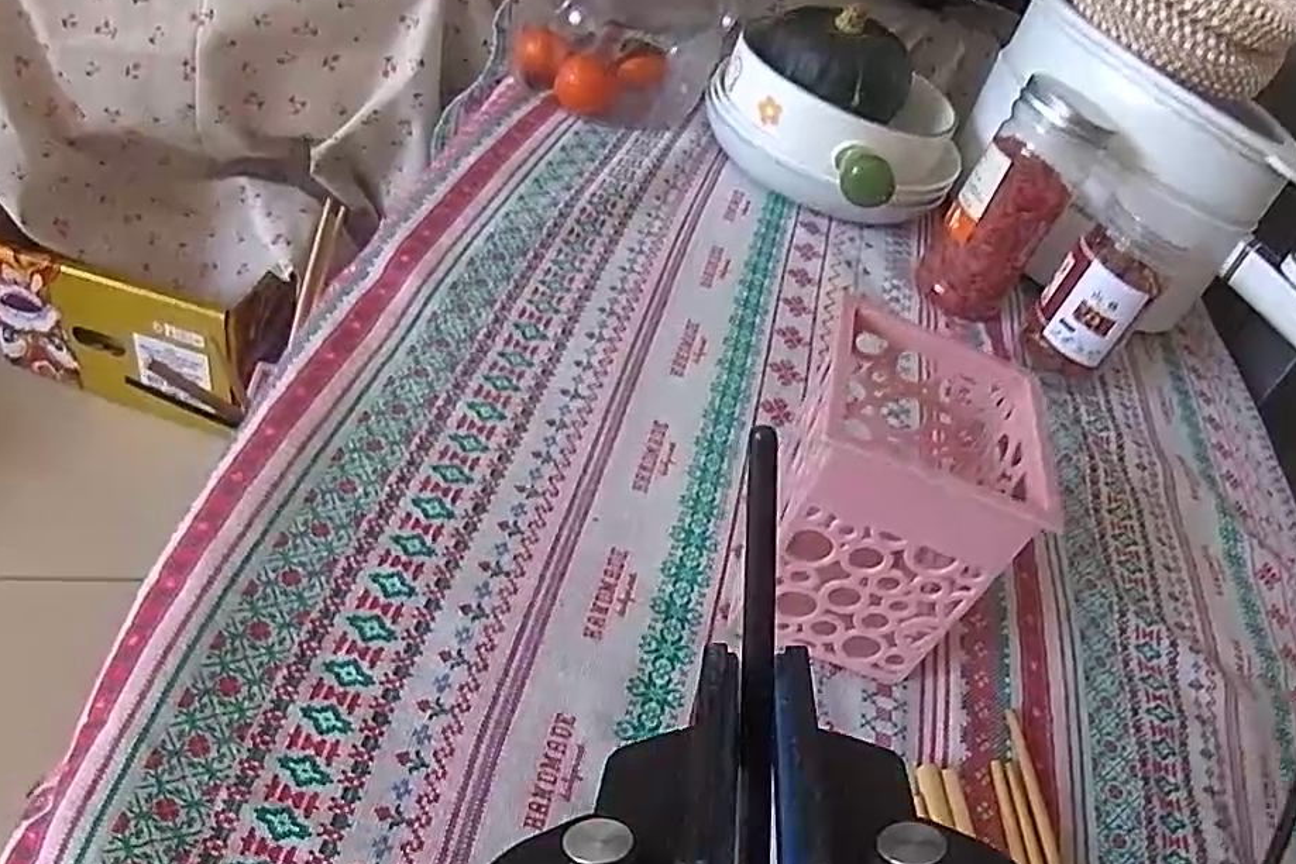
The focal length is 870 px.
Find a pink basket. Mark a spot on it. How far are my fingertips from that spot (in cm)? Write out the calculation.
Where the fingertips would meet: at (759, 688), depth ≈ 13.1 cm
Pink basket: at (921, 478), depth ≈ 24.6 cm
Forward = object depth − fingertip depth = 24.6 − 13.1 = 11.5 cm
Right of the fingertips ≈ 4.6 cm
Down from the fingertips ≈ -3.0 cm
Distance = √(forward² + right² + down²) = √(11.5² + 4.6² + (-3.0)²) = 12.7 cm
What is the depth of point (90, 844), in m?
0.162
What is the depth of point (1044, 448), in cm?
27.0
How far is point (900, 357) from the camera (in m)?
0.296
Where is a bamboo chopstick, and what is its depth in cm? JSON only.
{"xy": [1031, 790], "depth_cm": 29.5}
